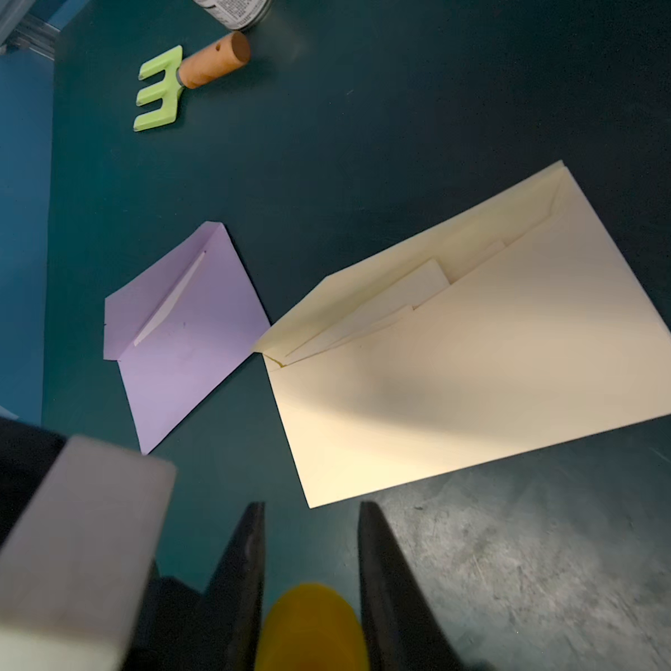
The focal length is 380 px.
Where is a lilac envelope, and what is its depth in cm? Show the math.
Position in the image: (185, 317)
Edges: (136, 278), (217, 384)
Size in the image = sqrt((217 - 136)^2 + (384 - 278)^2) = 133 px
Physical size ≈ 13.0 cm
Distance from the camera = focal length * physical size / size in the image = 380 * 13.0 / 133 = 37.1 cm
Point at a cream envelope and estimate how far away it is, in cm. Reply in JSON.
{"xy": [532, 355], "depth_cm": 19.1}
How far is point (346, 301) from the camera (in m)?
0.23
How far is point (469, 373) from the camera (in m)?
0.21
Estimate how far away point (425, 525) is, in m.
0.22
